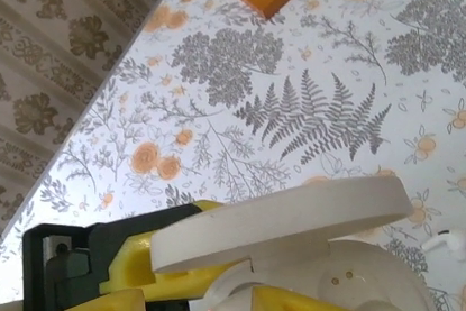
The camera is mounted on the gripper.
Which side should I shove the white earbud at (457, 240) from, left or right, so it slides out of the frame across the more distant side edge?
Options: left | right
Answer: right
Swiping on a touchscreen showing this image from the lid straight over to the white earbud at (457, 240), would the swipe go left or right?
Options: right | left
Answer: right
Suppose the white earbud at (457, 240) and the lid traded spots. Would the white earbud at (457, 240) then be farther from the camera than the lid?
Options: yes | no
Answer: no
